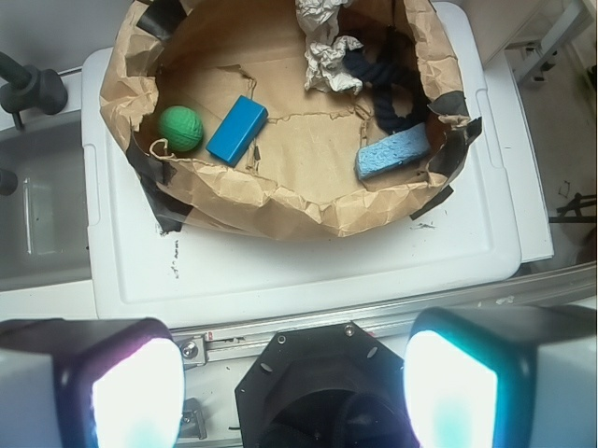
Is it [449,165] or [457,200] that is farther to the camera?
[457,200]

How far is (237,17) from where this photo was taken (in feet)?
0.89

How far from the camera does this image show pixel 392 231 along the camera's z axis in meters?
0.29

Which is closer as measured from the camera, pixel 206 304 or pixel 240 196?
pixel 240 196

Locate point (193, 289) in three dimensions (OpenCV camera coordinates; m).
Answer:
(-0.084, 0.057, 0.286)

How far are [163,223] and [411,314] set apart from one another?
247 millimetres

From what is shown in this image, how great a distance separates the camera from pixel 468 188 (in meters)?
0.29

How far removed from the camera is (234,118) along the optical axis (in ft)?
0.91

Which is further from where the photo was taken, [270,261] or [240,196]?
[270,261]

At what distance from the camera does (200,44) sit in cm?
28.7

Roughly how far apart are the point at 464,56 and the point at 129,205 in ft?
1.22

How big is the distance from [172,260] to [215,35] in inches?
8.55

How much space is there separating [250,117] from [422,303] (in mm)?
232

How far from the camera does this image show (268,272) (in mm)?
287

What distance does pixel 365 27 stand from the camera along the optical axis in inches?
10.97

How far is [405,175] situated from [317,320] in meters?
0.15

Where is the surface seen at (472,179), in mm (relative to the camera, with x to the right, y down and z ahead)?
(184, -48, 294)

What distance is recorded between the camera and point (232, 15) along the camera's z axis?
0.27 metres

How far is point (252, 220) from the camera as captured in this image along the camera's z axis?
0.655 ft

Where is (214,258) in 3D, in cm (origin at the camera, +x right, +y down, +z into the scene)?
(-6.5, 2.8, 28.8)

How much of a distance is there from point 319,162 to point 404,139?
0.08m
